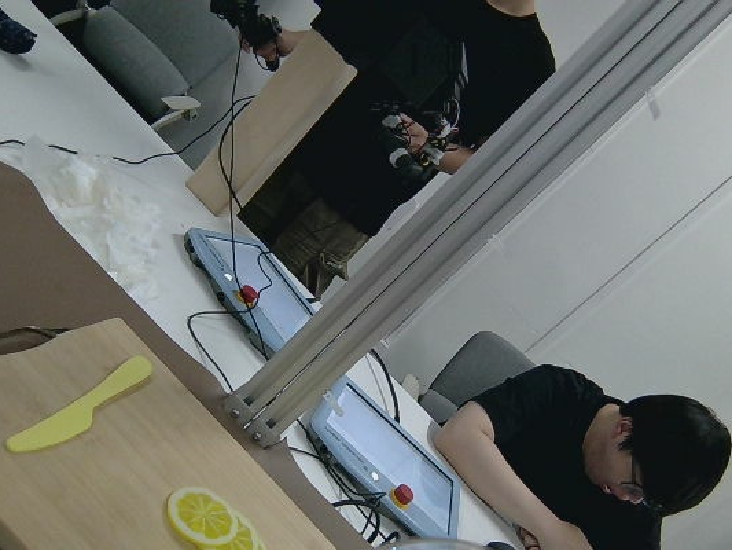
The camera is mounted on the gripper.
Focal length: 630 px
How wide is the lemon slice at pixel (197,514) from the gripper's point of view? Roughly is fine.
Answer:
Approx. 58 millimeters
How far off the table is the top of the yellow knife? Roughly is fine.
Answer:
Approx. 21 millimeters
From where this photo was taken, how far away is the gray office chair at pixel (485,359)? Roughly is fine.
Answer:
Approx. 1794 millimeters
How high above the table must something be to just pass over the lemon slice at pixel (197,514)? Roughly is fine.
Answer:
Approx. 25 millimeters
